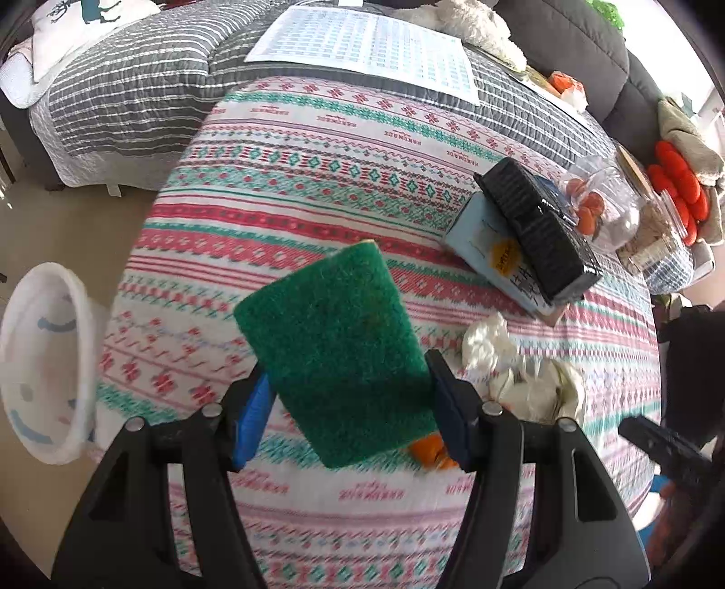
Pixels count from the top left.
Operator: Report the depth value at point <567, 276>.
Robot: About 13.1 cm
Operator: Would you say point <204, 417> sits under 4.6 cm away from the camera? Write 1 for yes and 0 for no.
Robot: 0
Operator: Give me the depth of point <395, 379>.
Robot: About 9.6 cm
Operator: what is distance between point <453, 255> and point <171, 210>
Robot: About 23.3 cm
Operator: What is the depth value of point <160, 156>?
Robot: About 37.9 cm
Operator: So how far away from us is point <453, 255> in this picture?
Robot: About 21.6 cm
